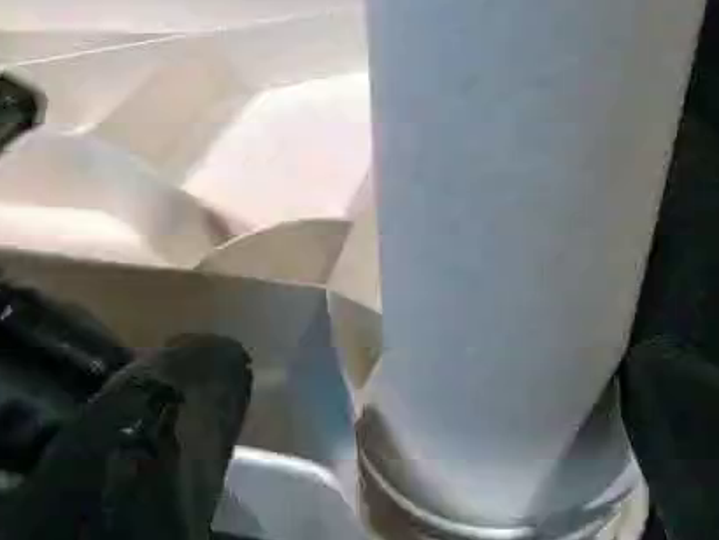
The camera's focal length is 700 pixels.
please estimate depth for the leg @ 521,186 The leg @ 521,186 appears at a camera distance of 75 mm.
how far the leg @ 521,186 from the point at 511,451 Between the leg @ 521,186 and the point at 511,451, the distance is 41 mm.
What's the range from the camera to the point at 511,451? The point at 511,451 appears at a camera distance of 97 mm.
